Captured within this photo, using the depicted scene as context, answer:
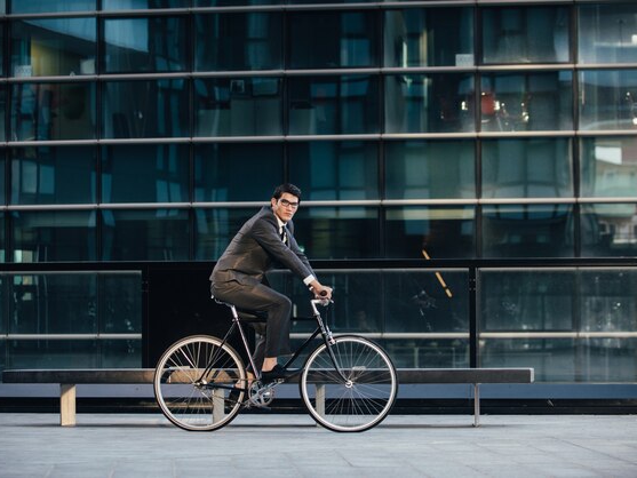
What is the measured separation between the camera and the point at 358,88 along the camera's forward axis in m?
17.0

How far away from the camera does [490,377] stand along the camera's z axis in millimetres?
12159

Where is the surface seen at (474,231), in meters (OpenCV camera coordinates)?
(1.82, -0.09, 16.81)

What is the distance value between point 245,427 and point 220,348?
1.41 metres

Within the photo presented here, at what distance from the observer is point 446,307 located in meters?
16.6

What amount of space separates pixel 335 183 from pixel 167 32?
2.74 m

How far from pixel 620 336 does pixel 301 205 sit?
4002mm

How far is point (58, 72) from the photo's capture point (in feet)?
57.1

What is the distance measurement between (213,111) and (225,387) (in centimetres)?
641

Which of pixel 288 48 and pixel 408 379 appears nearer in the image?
pixel 408 379

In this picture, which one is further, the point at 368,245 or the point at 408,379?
the point at 368,245

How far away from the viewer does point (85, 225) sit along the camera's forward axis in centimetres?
1733

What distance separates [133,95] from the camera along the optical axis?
17298 mm

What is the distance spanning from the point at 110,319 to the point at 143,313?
1.10 m

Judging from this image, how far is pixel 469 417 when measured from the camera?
550 inches

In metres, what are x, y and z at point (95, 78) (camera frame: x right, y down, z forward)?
(-2.68, -1.93, 17.28)

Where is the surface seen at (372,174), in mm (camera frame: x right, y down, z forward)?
(635, -763, 16973)

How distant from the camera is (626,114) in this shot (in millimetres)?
16728

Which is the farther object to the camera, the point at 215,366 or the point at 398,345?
the point at 398,345

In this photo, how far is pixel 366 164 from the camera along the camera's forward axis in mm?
16989

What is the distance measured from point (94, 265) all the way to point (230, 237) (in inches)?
65.5
